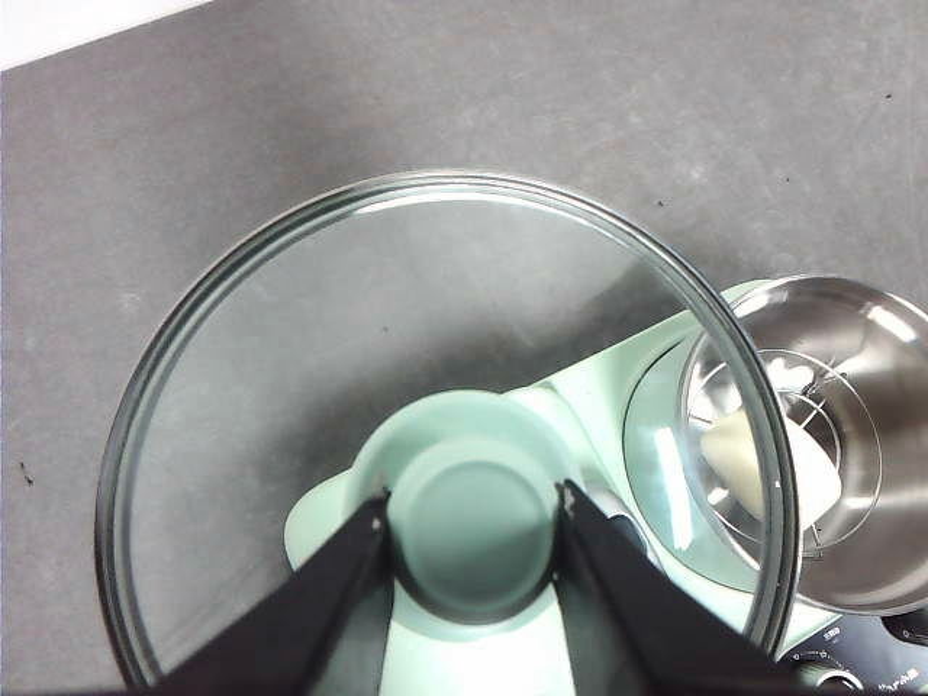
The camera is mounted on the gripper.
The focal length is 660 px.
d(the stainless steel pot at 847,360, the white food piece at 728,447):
10 cm
